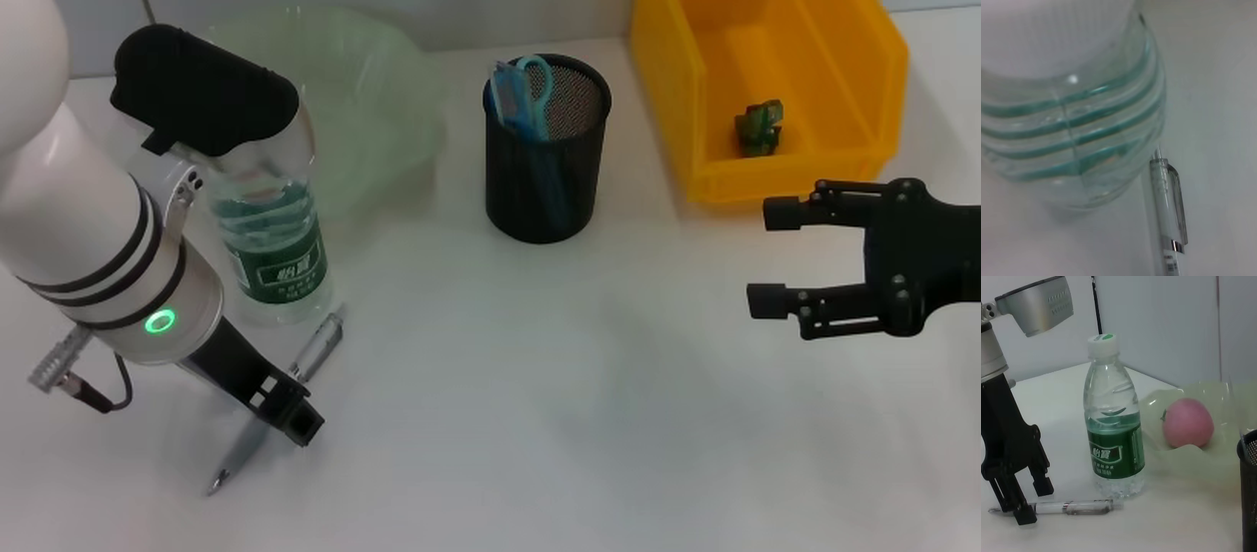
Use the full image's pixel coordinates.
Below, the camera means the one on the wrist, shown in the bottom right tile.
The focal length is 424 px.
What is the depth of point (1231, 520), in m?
0.420
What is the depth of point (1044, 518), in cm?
46.0
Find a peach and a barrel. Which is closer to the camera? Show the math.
Peach: at (1187, 423), depth: about 52.6 cm
Barrel: at (1074, 505), depth: about 45.9 cm
Comparison: 45.9 < 52.6
Closer to the camera: barrel
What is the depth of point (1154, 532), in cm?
41.7
